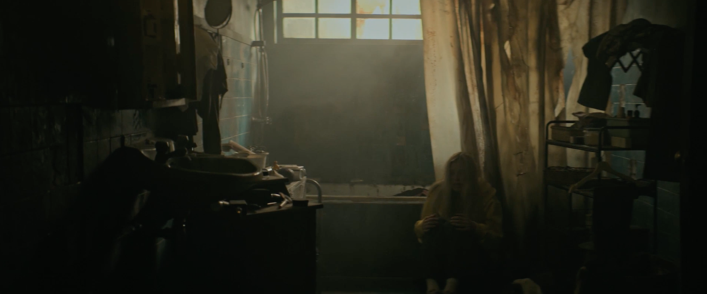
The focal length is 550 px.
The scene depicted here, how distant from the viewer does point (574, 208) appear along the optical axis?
3.54 m

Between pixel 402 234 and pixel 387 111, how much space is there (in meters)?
1.09

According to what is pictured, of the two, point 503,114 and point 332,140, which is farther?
point 332,140

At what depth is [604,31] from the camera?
3.31 metres

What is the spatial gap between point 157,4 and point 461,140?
2.13m

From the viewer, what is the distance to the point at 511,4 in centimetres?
329

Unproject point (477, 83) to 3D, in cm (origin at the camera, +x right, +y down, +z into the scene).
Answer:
(76, -39, 336)

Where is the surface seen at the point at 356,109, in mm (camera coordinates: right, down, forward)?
(21, -315, 4582)

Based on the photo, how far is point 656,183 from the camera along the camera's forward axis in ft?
9.32

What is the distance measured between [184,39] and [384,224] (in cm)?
224

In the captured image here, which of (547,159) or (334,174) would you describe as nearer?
(547,159)

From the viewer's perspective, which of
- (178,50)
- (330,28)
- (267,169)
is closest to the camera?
(178,50)

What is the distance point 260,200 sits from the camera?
77.3 inches

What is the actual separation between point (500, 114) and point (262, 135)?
1.82 meters

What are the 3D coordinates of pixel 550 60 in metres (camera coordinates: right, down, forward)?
(1.20, -0.53, 3.35)

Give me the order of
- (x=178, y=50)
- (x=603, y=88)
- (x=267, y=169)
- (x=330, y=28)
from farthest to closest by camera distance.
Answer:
(x=330, y=28)
(x=603, y=88)
(x=267, y=169)
(x=178, y=50)

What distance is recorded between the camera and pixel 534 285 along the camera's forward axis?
3.09m

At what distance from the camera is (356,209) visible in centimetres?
402

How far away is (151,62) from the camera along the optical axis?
5.75 ft

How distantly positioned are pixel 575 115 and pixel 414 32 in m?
1.76

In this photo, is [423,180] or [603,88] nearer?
[603,88]

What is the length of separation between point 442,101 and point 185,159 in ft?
6.20

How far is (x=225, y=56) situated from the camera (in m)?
3.22
